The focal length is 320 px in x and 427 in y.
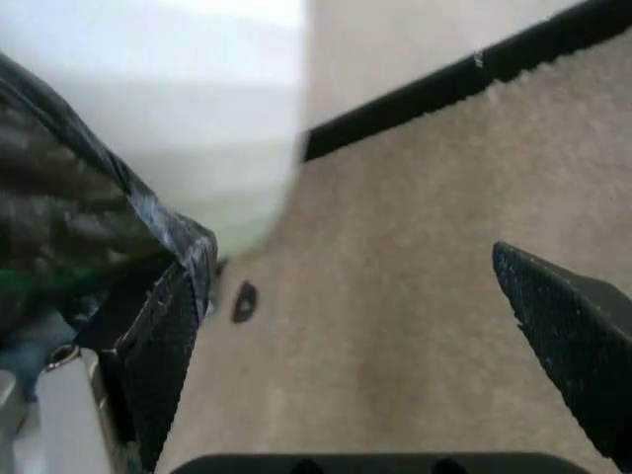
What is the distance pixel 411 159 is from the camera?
506 millimetres

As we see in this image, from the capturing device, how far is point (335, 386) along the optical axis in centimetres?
44.9

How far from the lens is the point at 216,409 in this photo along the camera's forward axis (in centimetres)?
55.9

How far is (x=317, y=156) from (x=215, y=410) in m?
0.40

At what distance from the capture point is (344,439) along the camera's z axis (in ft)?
1.36

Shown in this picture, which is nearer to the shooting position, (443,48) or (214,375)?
(443,48)

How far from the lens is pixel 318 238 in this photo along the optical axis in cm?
56.3

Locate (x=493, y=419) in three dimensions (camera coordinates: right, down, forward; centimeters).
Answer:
(19.0, 14.3, 33.1)

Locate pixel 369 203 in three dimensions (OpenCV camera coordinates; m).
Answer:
(0.094, -0.041, 0.525)

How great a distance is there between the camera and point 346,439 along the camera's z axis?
41.2 cm

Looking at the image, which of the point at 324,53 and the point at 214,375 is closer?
the point at 324,53

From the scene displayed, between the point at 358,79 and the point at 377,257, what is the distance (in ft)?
0.68

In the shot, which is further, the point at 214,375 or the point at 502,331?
the point at 214,375

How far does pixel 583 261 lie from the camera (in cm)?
33.4

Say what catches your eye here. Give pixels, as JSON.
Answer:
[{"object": "trash bin", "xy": [197, 148]}]

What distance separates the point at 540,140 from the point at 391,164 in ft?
0.67

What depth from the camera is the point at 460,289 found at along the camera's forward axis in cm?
39.7
